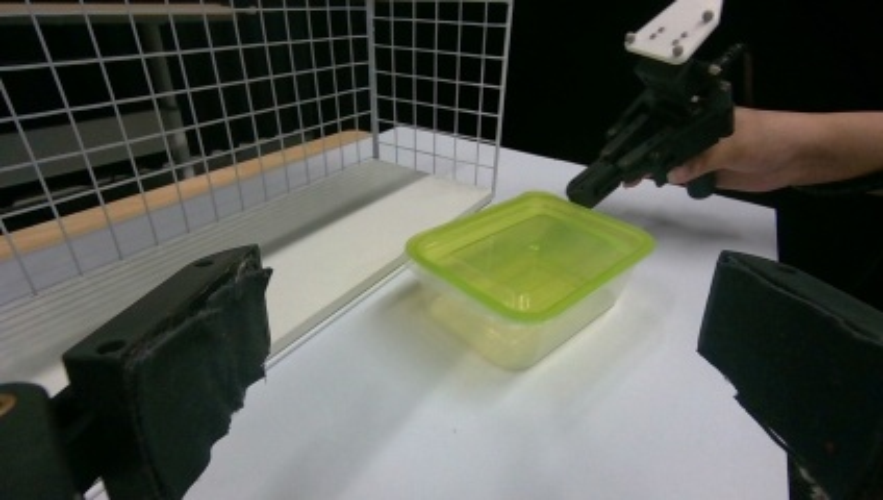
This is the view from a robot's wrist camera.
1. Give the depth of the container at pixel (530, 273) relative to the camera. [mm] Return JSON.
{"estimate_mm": 351}
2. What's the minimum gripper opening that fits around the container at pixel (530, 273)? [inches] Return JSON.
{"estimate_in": 6.1}
